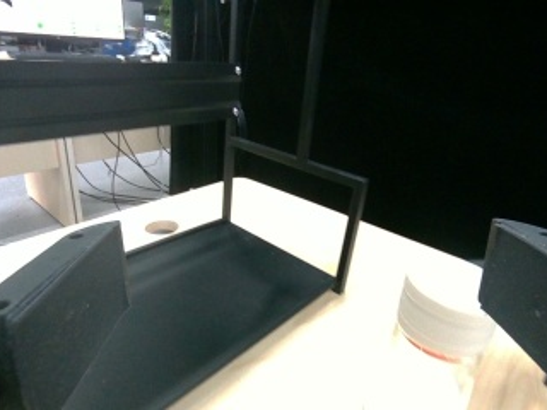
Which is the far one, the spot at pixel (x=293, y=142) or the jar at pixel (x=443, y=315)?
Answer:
The spot at pixel (x=293, y=142).
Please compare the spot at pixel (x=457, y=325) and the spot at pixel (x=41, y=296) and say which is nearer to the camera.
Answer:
The spot at pixel (x=41, y=296).
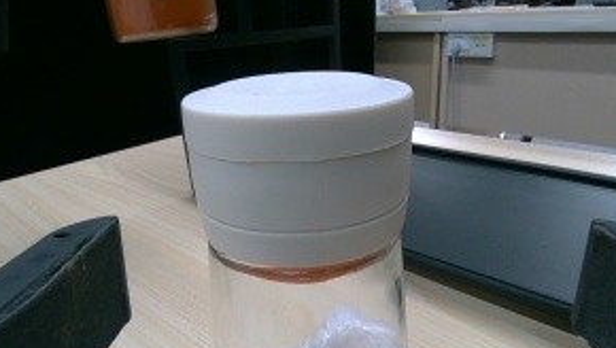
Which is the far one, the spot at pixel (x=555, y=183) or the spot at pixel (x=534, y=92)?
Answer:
The spot at pixel (x=534, y=92).
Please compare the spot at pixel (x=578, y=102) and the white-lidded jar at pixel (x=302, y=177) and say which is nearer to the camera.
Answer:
The white-lidded jar at pixel (x=302, y=177).
